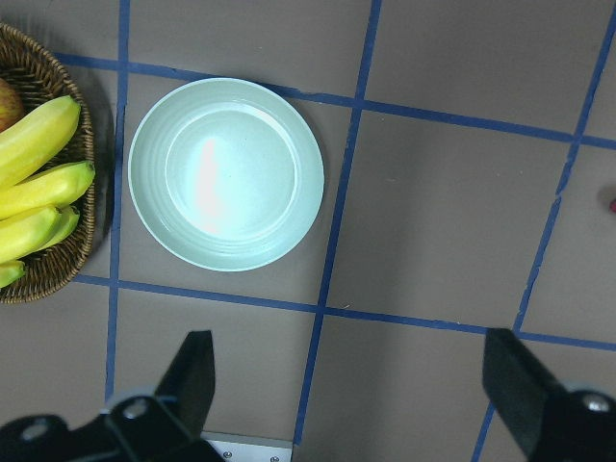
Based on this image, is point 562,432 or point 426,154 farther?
point 426,154

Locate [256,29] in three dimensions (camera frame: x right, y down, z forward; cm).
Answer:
(-5.8, -19.5, 43.8)

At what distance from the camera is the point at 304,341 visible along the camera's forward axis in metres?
0.536

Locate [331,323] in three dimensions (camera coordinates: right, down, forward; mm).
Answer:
(19, 111, 531)

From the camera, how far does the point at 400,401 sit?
1.853 ft

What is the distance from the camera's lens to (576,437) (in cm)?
8.7

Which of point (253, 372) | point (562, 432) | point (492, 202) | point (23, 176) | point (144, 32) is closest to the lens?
point (562, 432)

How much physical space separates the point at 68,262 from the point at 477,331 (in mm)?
466

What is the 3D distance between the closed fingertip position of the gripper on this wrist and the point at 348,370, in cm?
41.3

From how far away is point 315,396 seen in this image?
558mm

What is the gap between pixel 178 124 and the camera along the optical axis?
0.450m

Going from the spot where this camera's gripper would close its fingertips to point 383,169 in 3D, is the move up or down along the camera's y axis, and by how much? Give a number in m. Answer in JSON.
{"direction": "up", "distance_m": 0.102}

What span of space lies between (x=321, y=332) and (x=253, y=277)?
10.5cm

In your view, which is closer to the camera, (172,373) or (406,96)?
(172,373)

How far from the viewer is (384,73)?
17.85 inches

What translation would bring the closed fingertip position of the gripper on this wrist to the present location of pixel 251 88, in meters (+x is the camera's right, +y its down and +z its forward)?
(-0.073, -0.174, 0.272)

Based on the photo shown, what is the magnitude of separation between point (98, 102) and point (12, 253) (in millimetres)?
167

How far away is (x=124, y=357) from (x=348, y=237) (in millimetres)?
303

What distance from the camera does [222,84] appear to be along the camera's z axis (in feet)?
1.413

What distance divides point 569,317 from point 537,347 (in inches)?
2.07

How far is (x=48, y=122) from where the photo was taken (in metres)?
0.396

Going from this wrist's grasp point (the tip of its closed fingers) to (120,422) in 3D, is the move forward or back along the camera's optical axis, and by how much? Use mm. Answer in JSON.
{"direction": "back", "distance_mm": 65}

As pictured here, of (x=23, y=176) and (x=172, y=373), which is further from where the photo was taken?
(x=23, y=176)

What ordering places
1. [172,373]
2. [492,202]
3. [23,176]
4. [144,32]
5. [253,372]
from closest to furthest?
1. [172,373]
2. [23,176]
3. [144,32]
4. [492,202]
5. [253,372]

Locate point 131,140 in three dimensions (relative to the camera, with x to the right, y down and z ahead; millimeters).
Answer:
(-190, -92, 464)

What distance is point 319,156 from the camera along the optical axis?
45.3 cm

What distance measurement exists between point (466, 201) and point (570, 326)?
211 millimetres
